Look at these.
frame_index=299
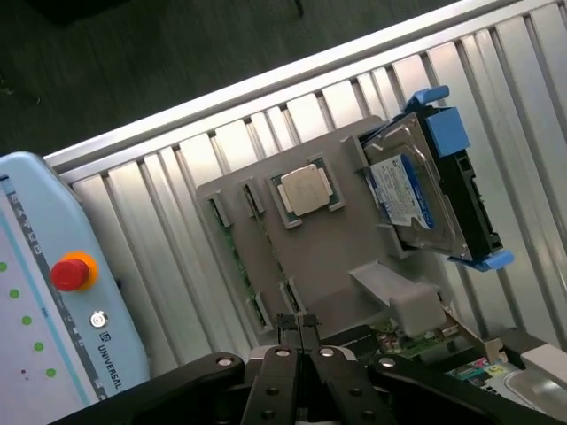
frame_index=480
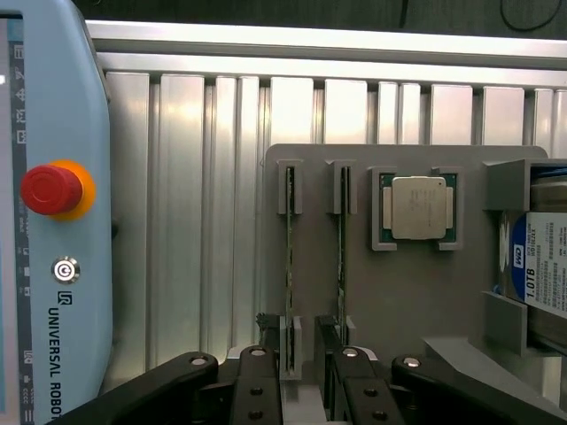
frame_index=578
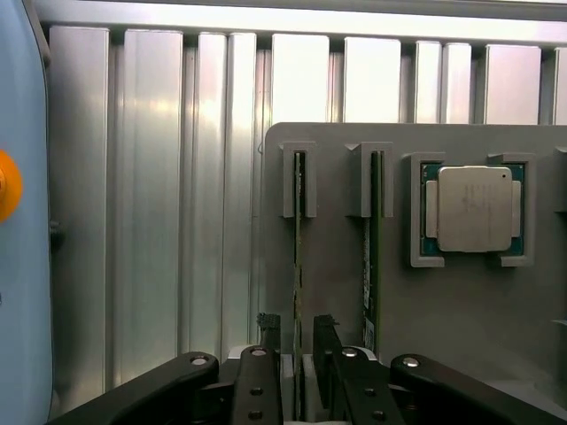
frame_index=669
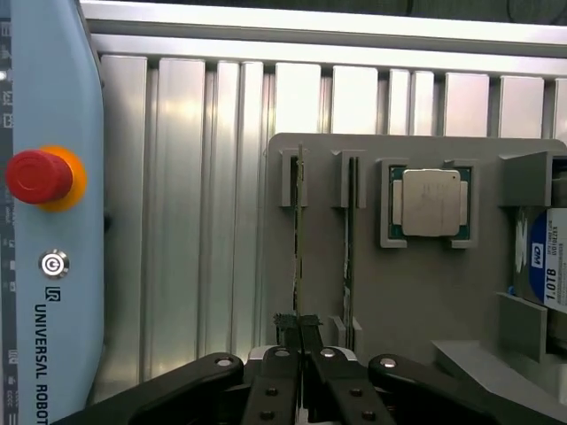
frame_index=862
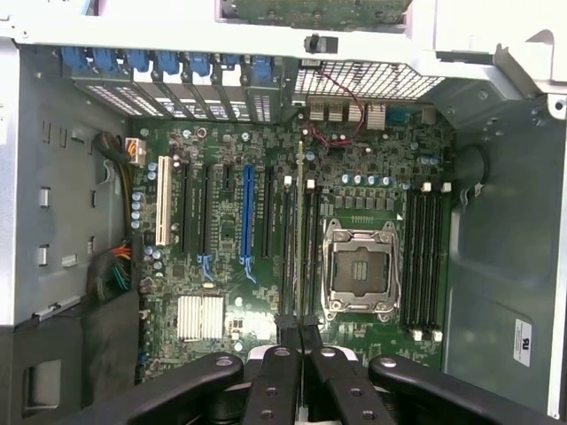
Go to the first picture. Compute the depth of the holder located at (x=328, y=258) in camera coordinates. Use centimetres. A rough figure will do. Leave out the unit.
36
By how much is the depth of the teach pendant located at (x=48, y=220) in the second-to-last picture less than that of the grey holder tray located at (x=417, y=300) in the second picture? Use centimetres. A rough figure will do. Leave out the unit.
5
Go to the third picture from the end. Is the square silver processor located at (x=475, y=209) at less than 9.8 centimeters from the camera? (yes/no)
no
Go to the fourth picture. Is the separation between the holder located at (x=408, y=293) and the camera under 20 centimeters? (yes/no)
no
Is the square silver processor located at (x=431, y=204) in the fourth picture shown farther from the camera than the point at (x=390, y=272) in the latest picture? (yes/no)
no
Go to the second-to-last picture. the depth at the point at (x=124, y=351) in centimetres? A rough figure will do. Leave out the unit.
24
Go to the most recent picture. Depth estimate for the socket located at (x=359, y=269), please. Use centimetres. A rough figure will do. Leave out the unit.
35
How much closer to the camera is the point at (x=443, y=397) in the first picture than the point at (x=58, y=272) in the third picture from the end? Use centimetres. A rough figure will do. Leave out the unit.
10
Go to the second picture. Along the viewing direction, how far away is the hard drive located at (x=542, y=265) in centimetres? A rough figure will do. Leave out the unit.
21
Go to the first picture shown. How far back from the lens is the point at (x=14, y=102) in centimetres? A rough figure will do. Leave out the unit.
118
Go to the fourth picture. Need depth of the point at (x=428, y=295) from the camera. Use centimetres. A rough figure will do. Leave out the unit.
24
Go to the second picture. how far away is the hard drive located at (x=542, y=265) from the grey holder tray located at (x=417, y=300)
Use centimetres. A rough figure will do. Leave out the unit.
8
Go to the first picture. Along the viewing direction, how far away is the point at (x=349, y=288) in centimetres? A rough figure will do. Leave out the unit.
36
